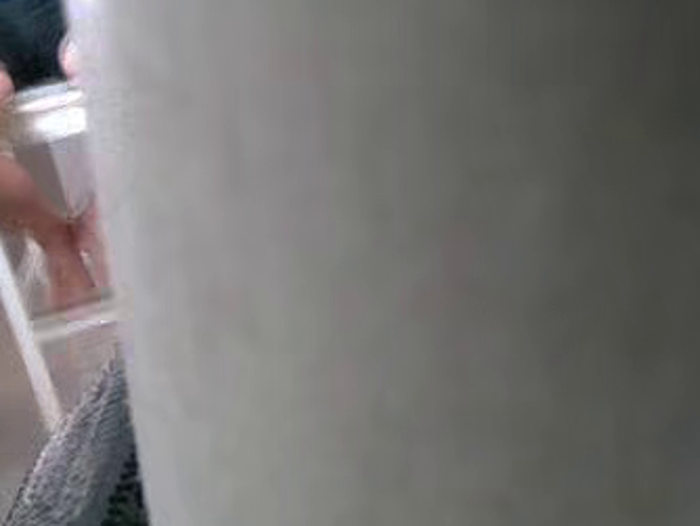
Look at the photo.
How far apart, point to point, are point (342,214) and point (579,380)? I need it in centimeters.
1.7 cm
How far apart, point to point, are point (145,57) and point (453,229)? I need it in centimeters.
2.0 cm
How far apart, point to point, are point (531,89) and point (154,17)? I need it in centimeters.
2.1 cm
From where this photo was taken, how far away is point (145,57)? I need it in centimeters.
4.9 cm
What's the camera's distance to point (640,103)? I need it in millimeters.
43 mm
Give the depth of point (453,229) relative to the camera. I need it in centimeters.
4.7 cm
